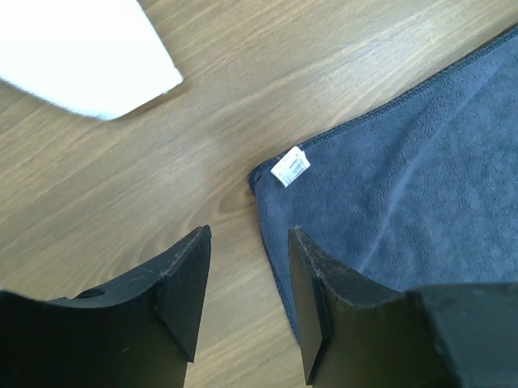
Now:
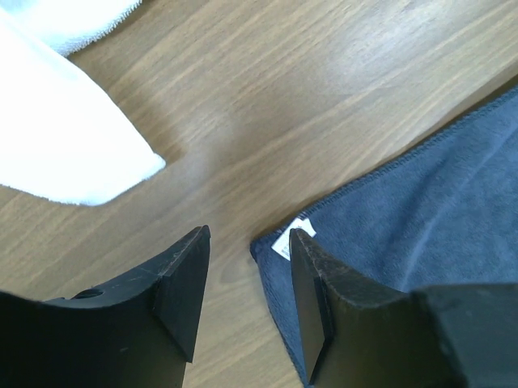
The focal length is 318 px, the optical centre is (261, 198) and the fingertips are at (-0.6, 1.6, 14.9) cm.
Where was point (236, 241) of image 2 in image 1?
[236, 172]
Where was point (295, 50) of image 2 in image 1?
[301, 2]
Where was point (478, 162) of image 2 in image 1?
[454, 109]
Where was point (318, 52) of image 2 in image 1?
[321, 5]
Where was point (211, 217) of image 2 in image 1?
[215, 147]
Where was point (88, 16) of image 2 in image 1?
out of view
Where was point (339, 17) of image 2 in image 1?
out of view
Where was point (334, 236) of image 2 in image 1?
[326, 173]
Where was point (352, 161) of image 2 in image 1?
[345, 104]
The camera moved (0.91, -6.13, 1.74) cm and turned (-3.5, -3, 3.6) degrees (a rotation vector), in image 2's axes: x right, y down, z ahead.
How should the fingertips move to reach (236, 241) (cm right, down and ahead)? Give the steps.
Match in image 1: (236, 172)
Lens distortion: small
Corrected for the turn = (236, 172) rotated by (3.5, 3, -3.6) degrees = (250, 154)
Shift in y = 154 - 241 = -87 px
Pixels from centre = 154 - 198 = -44 px
Depth = (focal length · move down - pixels from centre · move ahead) / shift = (318 · (-6.13) - (-44) · 1.74) / (-87) = (-1949.34 - (-76.56)) / (-87) = -1872.78 / (-87) = 21.5 cm
Right of the camera = (x - centre x) · depth / focal length = (236 - 261) · 21.5 / 318 = -1.7 cm
Down from the camera = (y - centre y) · depth / focal length = (241 - 198) · 21.5 / 318 = 2.9 cm
Offset = (right, down, depth) - fingertips = (-1.7, 2.9, 21.5) - (-0.6, 1.6, 14.9) = (-1.1, 1.3, 6.6) cm
Would closing now pinch that exact spot? no
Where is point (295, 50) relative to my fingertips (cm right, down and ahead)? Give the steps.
Match in image 1: (301, 2)
Lens distortion: small
Corrected for the turn = (301, 2) rotated by (3.5, 3, -3.6) degrees = (306, -30)
Shift in y = -30 - 50 = -80 px
Pixels from centre = -30 - 198 = -228 px
Depth = (focal length · move down - pixels from centre · move ahead) / shift = (318 · (-6.13) - (-228) · 1.74) / (-80) = (-1949.34 - (-396.72)) / (-80) = -1552.62 / (-80) = 19.4 cm
Right of the camera = (x - centre x) · depth / focal length = (295 - 261) · 19.4 / 318 = 2.1 cm
Down from the camera = (y - centre y) · depth / focal length = (50 - 198) · 19.4 / 318 = -9.0 cm
Offset = (right, down, depth) - fingertips = (2.1, -9.0, 19.4) - (-0.6, 1.6, 14.9) = (2.7, -10.6, 4.5) cm
Would closing now pinch that exact spot? no
